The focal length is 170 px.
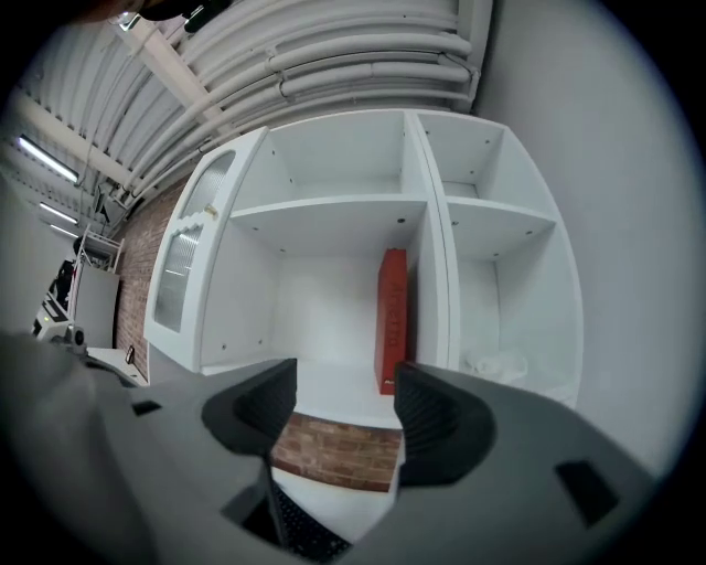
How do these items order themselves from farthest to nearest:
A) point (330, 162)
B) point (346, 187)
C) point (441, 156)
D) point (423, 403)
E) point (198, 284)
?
point (346, 187), point (330, 162), point (441, 156), point (198, 284), point (423, 403)

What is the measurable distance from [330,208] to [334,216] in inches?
1.10

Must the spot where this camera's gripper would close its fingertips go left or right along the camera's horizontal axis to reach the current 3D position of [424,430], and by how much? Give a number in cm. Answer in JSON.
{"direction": "right", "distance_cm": 4.1}

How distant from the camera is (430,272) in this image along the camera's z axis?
0.23m

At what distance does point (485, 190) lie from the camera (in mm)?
408

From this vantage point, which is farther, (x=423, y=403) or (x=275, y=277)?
(x=275, y=277)

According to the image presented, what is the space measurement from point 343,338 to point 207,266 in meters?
0.36

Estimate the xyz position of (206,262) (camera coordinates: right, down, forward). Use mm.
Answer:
(-269, -38, 258)

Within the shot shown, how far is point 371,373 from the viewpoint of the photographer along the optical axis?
36.3 cm

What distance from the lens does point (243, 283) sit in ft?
1.16

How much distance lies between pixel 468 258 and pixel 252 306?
1.955ft

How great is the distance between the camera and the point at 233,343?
316 mm

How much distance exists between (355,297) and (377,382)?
0.23 m

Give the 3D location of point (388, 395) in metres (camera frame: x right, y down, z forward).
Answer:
(0.065, 0.186, 0.239)

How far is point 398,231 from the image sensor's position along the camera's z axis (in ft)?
1.07

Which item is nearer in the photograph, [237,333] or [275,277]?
[237,333]

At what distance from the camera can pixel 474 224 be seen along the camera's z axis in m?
0.26

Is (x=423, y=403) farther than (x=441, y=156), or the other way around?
(x=441, y=156)

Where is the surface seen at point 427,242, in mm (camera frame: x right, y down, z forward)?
(122, -62, 242)

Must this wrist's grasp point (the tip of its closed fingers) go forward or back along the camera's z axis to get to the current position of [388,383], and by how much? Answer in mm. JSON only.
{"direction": "forward", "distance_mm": 139}

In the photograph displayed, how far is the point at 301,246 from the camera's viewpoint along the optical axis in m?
0.43

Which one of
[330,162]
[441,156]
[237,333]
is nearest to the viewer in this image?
[237,333]

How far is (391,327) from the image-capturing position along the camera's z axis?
268mm

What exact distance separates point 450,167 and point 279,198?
21.94 inches

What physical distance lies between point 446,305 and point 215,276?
0.40 m

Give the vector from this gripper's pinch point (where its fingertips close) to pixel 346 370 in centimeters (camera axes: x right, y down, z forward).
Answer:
(0.1, 16.2, 27.2)

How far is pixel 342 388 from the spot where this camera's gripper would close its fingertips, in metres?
0.21
